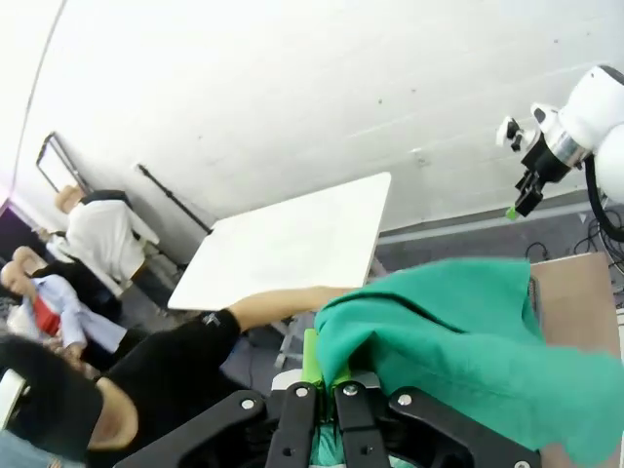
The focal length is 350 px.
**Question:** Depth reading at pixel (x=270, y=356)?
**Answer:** 2.37 m

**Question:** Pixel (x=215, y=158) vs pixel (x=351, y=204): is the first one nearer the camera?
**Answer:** No

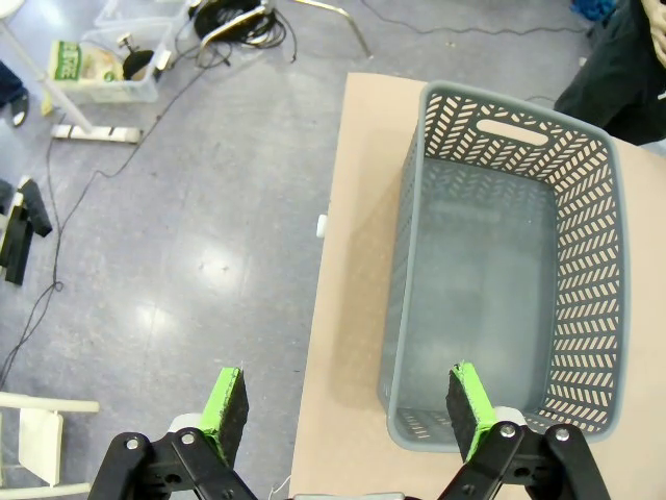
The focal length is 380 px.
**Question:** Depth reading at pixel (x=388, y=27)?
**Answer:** 1.52 m

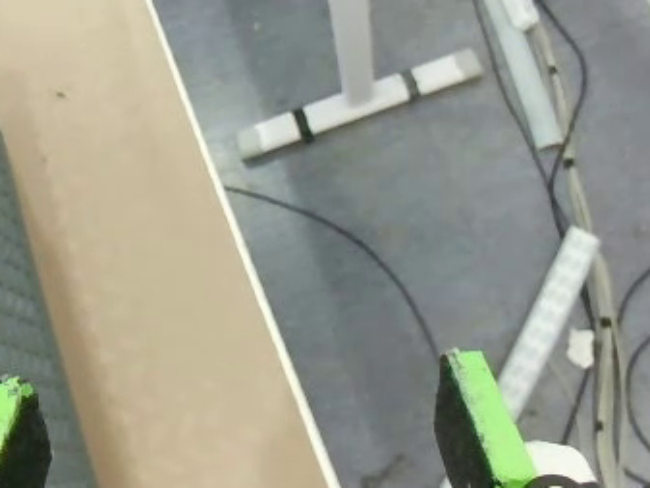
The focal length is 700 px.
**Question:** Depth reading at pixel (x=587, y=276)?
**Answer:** 1.24 m

